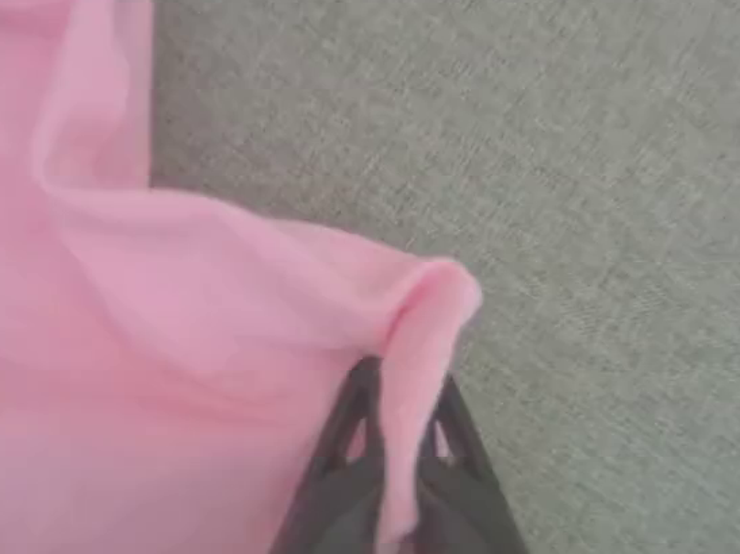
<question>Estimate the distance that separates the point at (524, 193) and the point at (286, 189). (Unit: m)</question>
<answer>They're about 0.053 meters apart.</answer>
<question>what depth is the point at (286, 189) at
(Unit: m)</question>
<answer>The camera is 0.142 meters from the point at (286, 189).</answer>
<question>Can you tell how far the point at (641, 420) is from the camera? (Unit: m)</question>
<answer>Around 0.144 meters.</answer>
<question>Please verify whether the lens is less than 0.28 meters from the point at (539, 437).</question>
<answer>yes</answer>
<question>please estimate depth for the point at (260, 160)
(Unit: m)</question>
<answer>The depth is 0.142 meters.</answer>
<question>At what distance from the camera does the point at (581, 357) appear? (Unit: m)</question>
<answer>Around 0.145 meters.</answer>
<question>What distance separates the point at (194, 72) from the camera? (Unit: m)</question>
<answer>It's 0.143 meters away.</answer>
